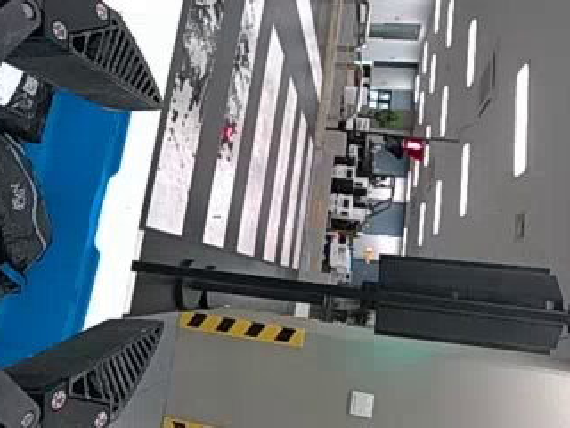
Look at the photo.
| 3D dist pixel <531, 122> to pixel <538, 129> | 0.17 metres |
| pixel <155, 204> camera range | 2.10 metres |
| pixel <125, 113> depth | 0.43 metres |
| larger camera distance pixel <508, 371> or pixel <113, 286> | pixel <508, 371> |
| nearer item, pixel <531, 122> vs pixel <159, 82> | pixel <159, 82> |
